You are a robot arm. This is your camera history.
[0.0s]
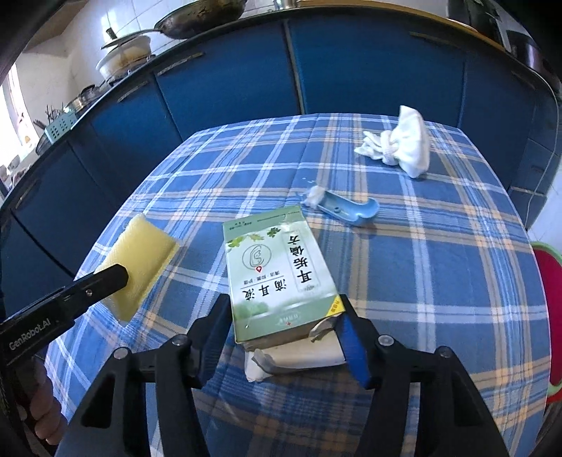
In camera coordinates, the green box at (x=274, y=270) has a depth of 11.6 centimeters.
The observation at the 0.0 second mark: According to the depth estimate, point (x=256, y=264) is 12.1 centimeters from the camera.
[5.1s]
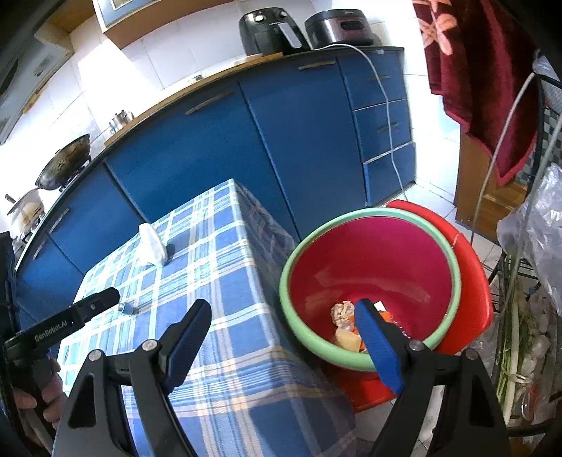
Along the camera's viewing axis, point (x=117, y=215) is 54.3 centimeters out.
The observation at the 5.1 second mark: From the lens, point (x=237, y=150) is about 61.2 centimeters away.
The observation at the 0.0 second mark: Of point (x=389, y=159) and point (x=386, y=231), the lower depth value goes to point (x=386, y=231).
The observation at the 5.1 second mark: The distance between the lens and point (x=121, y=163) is 47.1 centimeters.
